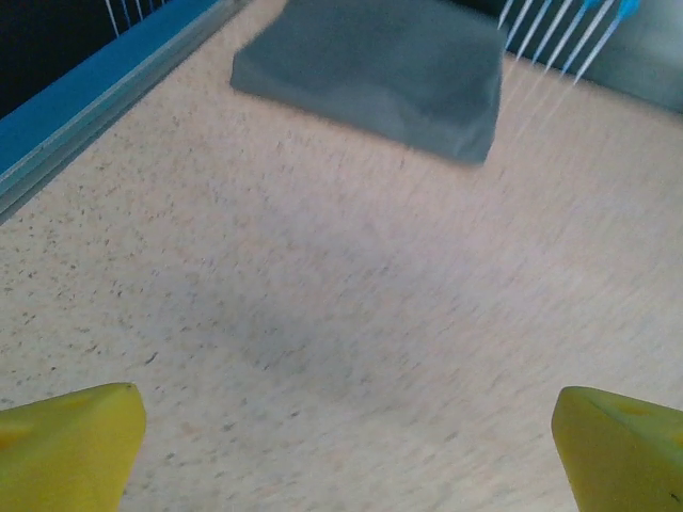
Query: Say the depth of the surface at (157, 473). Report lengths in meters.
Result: Its depth is about 0.204 m.
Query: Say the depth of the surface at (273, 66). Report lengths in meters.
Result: Its depth is about 0.349 m.
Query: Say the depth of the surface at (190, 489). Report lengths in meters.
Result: Its depth is about 0.203 m.
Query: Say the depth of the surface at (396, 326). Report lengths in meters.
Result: Its depth is about 0.270 m.
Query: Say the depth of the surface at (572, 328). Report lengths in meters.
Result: Its depth is about 0.292 m.
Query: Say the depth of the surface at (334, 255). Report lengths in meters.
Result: Its depth is about 0.291 m.
